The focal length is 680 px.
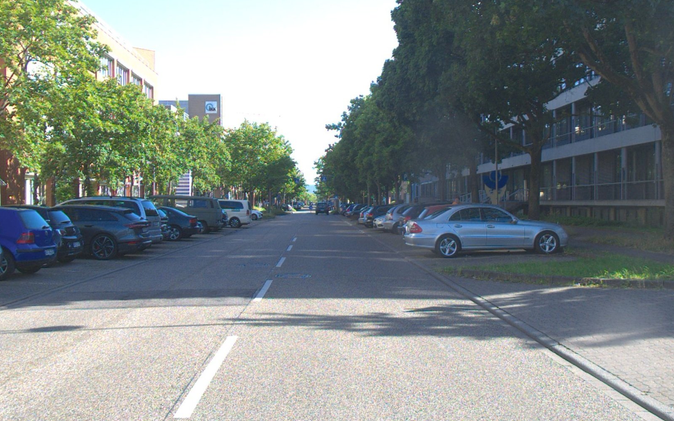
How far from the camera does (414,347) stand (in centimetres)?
737

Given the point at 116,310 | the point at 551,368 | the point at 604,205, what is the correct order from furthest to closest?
the point at 604,205
the point at 116,310
the point at 551,368

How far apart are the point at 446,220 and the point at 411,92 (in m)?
9.34

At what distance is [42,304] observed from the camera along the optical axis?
1076 cm

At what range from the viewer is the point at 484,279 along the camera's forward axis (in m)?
13.5

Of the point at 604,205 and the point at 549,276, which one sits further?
the point at 604,205

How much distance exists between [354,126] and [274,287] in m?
45.0

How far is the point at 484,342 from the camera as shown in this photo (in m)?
7.74

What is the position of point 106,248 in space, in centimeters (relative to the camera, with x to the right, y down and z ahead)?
(-652, 102, 1916)

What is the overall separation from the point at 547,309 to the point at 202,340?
5.00m

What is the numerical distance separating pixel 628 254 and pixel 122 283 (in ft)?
38.4

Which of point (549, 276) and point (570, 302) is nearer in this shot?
point (570, 302)

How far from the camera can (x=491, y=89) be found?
19820 millimetres

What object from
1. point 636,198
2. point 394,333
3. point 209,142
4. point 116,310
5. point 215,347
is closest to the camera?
point 215,347

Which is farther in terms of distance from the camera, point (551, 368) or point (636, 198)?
point (636, 198)

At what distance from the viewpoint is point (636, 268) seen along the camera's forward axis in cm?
1282

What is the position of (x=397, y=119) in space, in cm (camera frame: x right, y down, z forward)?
(249, -359, 2801)

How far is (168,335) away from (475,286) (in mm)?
6600

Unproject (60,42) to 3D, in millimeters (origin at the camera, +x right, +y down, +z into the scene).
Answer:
(-10898, -6300, 26493)

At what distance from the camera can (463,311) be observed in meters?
10.0

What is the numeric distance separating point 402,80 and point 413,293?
17085mm

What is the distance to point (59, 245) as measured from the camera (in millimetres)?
15391

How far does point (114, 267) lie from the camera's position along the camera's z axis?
56.9 feet
